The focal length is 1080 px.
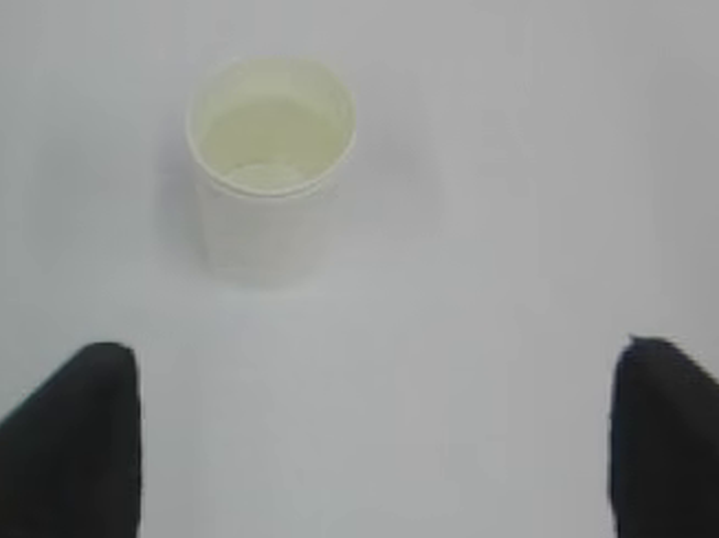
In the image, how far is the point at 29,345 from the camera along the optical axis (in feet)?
1.470

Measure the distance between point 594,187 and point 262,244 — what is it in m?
0.176

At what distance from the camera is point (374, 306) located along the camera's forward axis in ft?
1.555

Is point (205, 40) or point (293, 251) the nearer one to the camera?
point (293, 251)

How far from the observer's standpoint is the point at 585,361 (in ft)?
1.538

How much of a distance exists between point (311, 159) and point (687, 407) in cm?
38.8

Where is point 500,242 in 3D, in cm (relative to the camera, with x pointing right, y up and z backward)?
(6.5, 1.2, -50.0)

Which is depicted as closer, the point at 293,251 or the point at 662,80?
the point at 293,251

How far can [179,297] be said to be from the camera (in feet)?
1.533

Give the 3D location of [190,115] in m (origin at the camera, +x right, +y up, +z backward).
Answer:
(-0.066, 0.060, -0.418)

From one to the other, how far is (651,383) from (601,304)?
0.387m

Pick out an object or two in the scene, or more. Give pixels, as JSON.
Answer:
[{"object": "little water", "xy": [269, 150]}]

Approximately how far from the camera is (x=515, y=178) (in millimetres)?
523

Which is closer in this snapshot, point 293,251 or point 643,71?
point 293,251

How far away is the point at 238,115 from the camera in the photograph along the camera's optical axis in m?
0.454

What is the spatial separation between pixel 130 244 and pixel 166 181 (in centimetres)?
3.9

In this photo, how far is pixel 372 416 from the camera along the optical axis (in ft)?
1.459

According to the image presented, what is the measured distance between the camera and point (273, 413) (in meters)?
0.441
